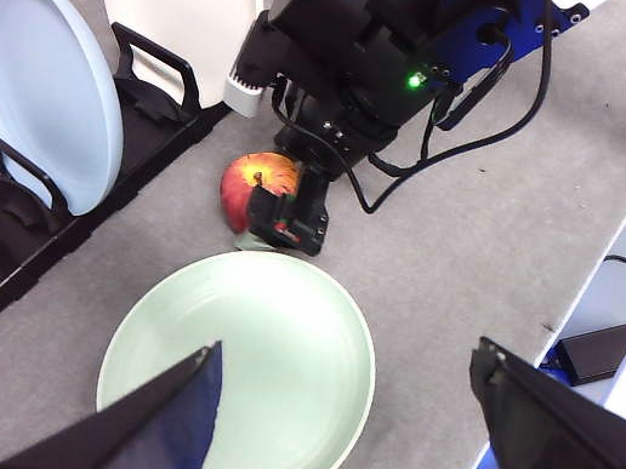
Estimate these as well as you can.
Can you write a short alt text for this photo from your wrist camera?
A black robot arm reaches towards a red and yellow apple on a grey surface, near a pale green plate and a rack of plates.
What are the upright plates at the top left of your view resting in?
A black rack
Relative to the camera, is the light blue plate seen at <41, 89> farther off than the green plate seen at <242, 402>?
Yes.
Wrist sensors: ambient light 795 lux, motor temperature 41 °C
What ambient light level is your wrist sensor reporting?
795 lux
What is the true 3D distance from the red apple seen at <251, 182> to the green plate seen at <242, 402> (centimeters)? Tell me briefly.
Close to 17.3 cm.
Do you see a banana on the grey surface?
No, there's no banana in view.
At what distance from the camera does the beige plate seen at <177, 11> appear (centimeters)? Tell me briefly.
Approximately 54.5 cm.
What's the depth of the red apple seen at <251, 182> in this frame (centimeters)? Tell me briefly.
Somewhere near 45.2 cm.
